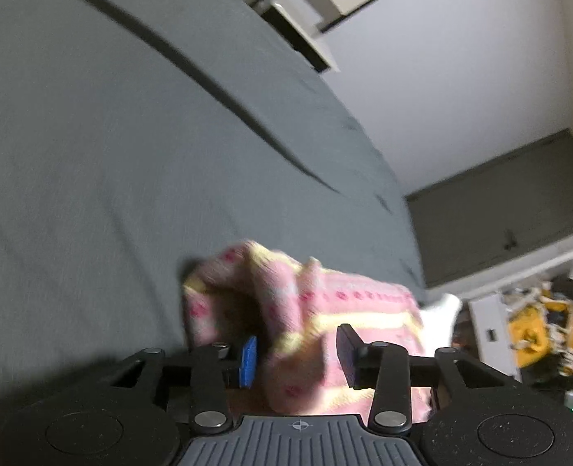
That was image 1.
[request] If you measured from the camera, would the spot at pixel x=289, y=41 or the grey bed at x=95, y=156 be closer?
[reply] Looking at the spot at pixel x=289, y=41 and the grey bed at x=95, y=156, the camera sits closer to the grey bed at x=95, y=156.
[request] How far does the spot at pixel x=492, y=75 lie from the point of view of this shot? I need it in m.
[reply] The camera sees the spot at pixel x=492, y=75 at a depth of 1.60 meters.
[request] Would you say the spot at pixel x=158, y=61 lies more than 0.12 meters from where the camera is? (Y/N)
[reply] Y
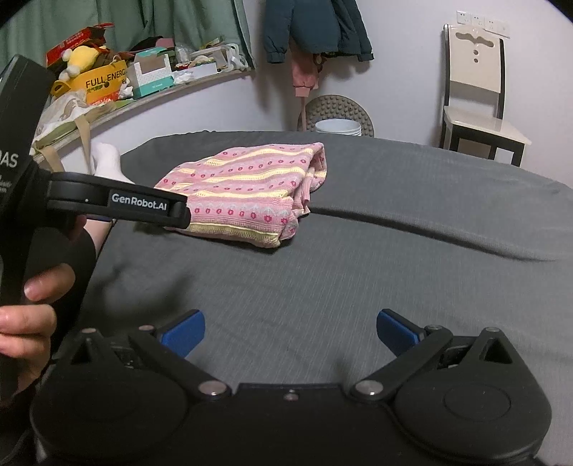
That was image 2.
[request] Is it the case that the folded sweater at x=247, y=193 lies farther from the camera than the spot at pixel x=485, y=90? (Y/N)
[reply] N
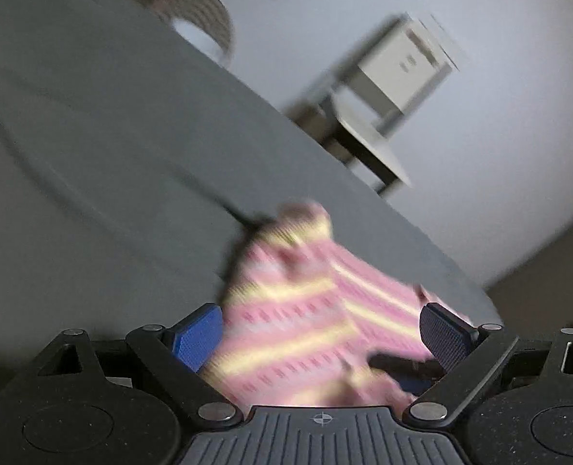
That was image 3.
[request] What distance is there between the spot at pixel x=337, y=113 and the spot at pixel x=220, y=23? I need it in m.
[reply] In the real scene, the spot at pixel x=337, y=113 and the spot at pixel x=220, y=23 are separated by 0.68 meters, point to point.
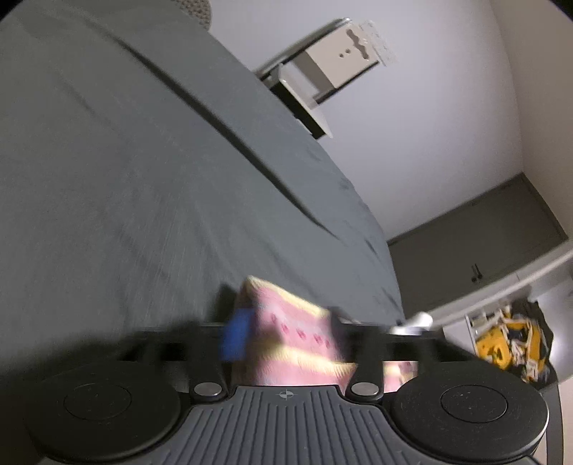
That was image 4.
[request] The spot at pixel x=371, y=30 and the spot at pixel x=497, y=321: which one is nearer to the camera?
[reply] In the depth comparison of the spot at pixel x=371, y=30 and the spot at pixel x=497, y=321, the closer one is the spot at pixel x=371, y=30.
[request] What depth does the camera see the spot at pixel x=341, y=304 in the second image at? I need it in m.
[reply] The z-distance from the camera to the spot at pixel x=341, y=304 in the second image is 0.25 meters.
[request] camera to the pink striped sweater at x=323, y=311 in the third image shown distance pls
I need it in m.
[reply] The camera's distance to the pink striped sweater at x=323, y=311 in the third image shown comes out to 0.31 meters.
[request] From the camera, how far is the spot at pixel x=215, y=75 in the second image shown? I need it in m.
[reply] Looking through the camera, the spot at pixel x=215, y=75 in the second image shown is about 0.97 meters away.
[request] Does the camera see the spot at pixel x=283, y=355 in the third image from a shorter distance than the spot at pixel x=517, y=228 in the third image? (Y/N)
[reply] Y
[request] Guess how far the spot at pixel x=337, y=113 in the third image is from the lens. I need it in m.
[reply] Seen from the camera, the spot at pixel x=337, y=113 in the third image lies at a depth of 1.28 meters.
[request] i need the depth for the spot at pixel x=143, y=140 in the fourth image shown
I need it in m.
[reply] Looking through the camera, the spot at pixel x=143, y=140 in the fourth image shown is about 0.18 meters away.
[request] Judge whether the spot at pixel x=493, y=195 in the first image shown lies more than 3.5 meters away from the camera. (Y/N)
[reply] N
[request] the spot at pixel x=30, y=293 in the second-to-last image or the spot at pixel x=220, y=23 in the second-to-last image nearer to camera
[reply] Measured from the camera, the closer of the spot at pixel x=30, y=293 in the second-to-last image and the spot at pixel x=220, y=23 in the second-to-last image is the spot at pixel x=30, y=293 in the second-to-last image.
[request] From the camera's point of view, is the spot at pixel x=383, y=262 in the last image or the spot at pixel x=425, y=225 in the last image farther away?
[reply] Comparing the spot at pixel x=383, y=262 in the last image and the spot at pixel x=425, y=225 in the last image, the more distant object is the spot at pixel x=425, y=225 in the last image.
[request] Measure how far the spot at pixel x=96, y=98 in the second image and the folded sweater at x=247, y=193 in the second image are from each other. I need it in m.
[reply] The real-world distance between the spot at pixel x=96, y=98 in the second image and the folded sweater at x=247, y=193 in the second image is approximately 1.00 meters.
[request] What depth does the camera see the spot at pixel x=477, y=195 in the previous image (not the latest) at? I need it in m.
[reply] From the look of it, the spot at pixel x=477, y=195 in the previous image (not the latest) is 2.00 meters from the camera.
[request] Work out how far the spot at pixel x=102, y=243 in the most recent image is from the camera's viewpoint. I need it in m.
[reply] Seen from the camera, the spot at pixel x=102, y=243 in the most recent image lies at a depth of 0.13 meters.
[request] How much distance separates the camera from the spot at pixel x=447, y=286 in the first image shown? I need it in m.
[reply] From the look of it, the spot at pixel x=447, y=286 in the first image shown is 2.26 meters from the camera.
